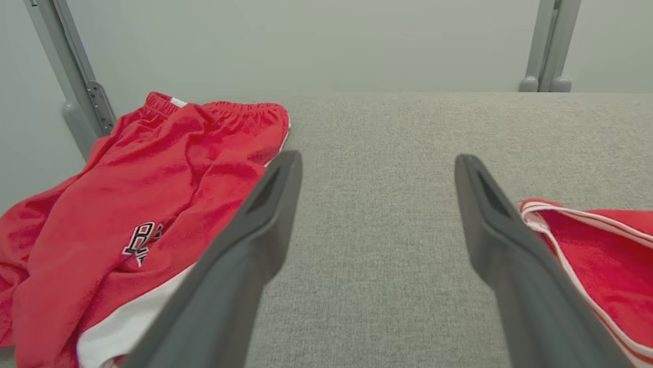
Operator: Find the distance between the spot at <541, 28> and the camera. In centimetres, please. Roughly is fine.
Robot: ~71 centimetres
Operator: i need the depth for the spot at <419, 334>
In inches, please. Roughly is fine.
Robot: ~8 inches
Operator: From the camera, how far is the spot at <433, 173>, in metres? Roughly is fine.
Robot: ~0.31 metres
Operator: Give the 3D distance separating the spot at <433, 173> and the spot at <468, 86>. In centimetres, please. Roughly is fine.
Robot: ~58 centimetres
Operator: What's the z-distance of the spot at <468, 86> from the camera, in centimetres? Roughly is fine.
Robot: ~80 centimetres
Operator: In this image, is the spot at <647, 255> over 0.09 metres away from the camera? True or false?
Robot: True
